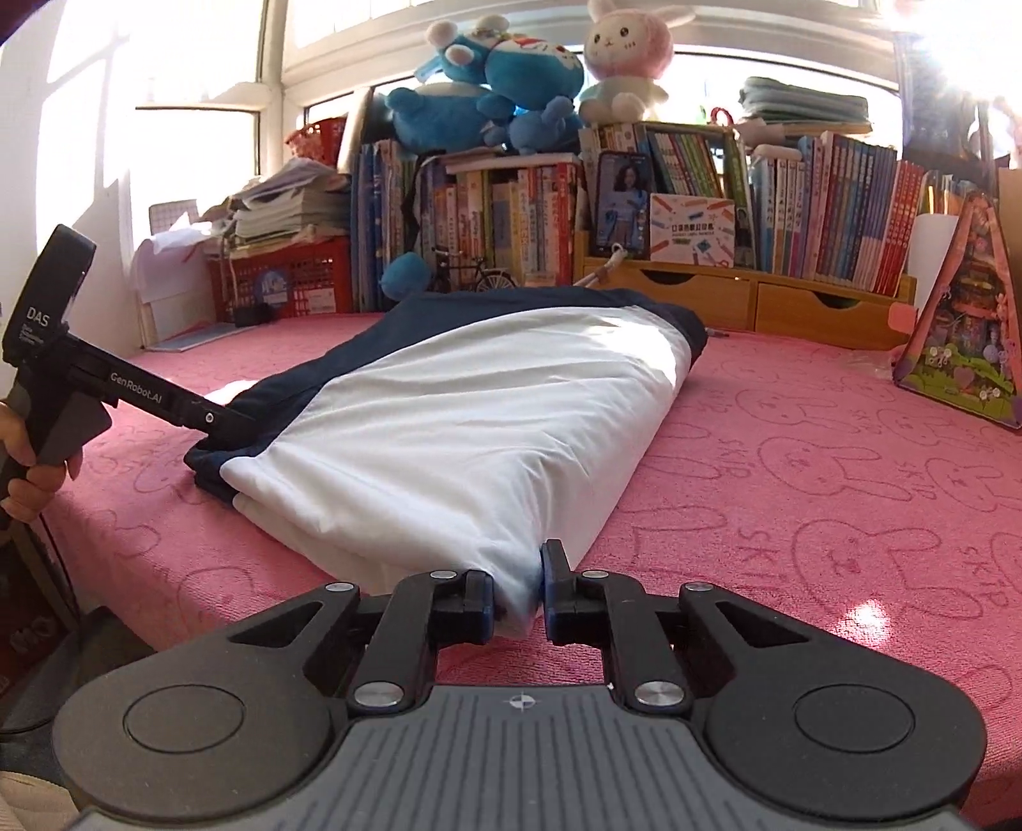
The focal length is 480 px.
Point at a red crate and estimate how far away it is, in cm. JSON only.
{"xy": [299, 281], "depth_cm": 73.6}
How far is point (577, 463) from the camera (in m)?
0.176
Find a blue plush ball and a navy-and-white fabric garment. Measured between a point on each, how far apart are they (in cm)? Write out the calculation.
Blue plush ball: at (406, 275), depth ≈ 66.4 cm
Navy-and-white fabric garment: at (477, 428), depth ≈ 18.9 cm
Offset across the image ≈ 28.4 cm
Depth offset = 66.4 − 18.9 = 47.5 cm
Distance = √(offset across the image² + depth offset²) = √(28.4² + 47.5²) = 55.3 cm
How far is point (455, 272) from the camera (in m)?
0.703
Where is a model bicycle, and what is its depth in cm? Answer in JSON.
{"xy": [484, 278], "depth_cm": 69.3}
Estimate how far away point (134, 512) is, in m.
0.215
